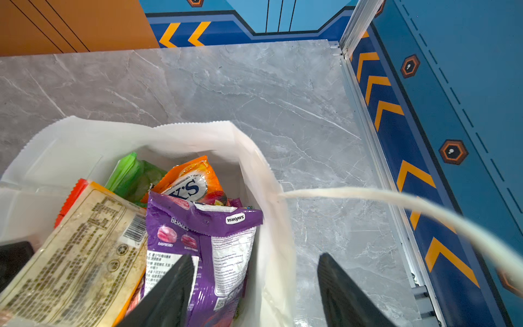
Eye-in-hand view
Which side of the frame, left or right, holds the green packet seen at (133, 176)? left
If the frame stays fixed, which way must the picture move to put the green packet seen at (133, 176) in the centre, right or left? right
